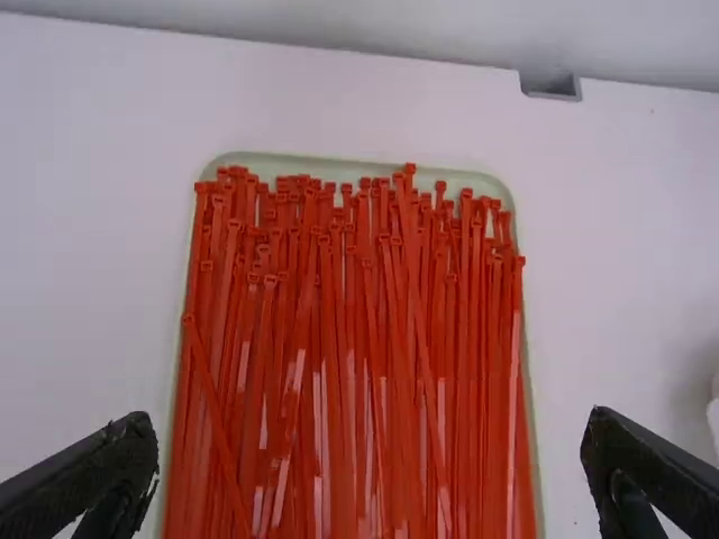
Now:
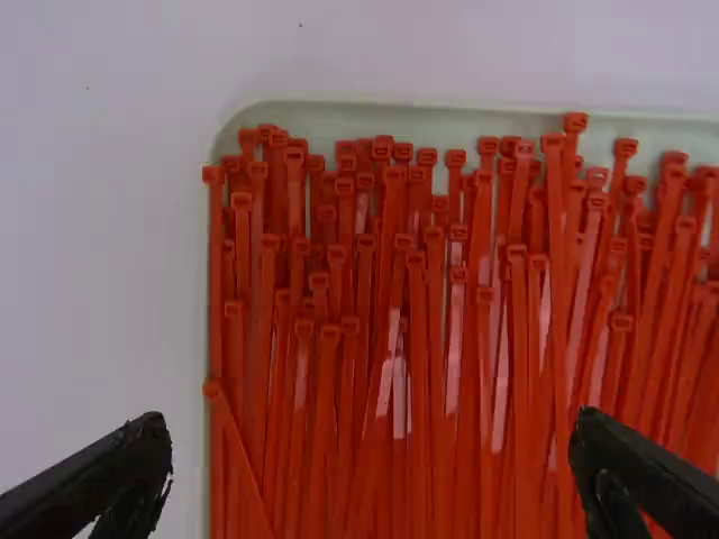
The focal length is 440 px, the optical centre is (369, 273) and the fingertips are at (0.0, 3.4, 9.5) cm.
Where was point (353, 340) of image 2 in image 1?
[285, 284]
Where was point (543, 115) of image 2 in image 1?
[394, 166]
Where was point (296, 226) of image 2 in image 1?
[250, 220]
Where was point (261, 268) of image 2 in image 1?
[227, 241]
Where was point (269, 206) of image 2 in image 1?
[234, 208]
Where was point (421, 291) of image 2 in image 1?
[328, 258]
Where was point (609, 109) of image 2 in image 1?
[431, 166]
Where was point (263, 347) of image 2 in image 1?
[224, 290]
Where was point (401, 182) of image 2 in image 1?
[315, 197]
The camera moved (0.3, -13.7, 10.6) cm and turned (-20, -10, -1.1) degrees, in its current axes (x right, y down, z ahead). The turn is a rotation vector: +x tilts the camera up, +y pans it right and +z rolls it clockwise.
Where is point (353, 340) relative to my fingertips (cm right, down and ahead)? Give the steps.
Same point in image 1: (285, 284)
Lens distortion: small
Without the rotation = (285, 284) rotated by (20, 10, 1.1) degrees = (362, 125)
Parallax in y = 125 - 340 = -215 px
Pixels from centre = 125 - 273 = -148 px
Depth = (focal length · move down - pixels from centre · move ahead) / parallax = (440 · (-13.7) - (-148) · 10.6) / (-215) = (-6028 - (-1568.8)) / (-215) = -4459.2 / (-215) = 20.7 cm
Right of the camera = (x - centre x) · depth / focal length = (353 - 369) · 20.7 / 440 = -0.8 cm
Down from the camera = (y - centre y) · depth / focal length = (340 - 273) · 20.7 / 440 = 3.2 cm
From the fingertips = (right, down, depth) - fingertips = (-0.8, 3.2, 20.7) - (0.0, 3.4, 9.5) = (-0.8, -0.2, 11.2) cm
Would the fingertips close on that exact spot? no
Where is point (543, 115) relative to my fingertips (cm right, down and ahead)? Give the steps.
Same point in image 1: (394, 166)
Lens distortion: small
Without the rotation = (394, 166) rotated by (20, 10, 1.1) degrees = (489, -25)
Parallax in y = -25 - 115 = -140 px
Pixels from centre = -25 - 273 = -298 px
Depth = (focal length · move down - pixels from centre · move ahead) / parallax = (440 · (-13.7) - (-298) · 10.6) / (-140) = (-6028 - (-3158.8)) / (-140) = -2869.2 / (-140) = 20.5 cm
Right of the camera ≈ 8.2 cm
Down from the camera ≈ -7.5 cm
From the fingertips = (right, down, depth) - fingertips = (8.2, -7.5, 20.5) - (0.0, 3.4, 9.5) = (8.2, -10.9, 11.0) cm
Would the fingertips close on that exact spot? no
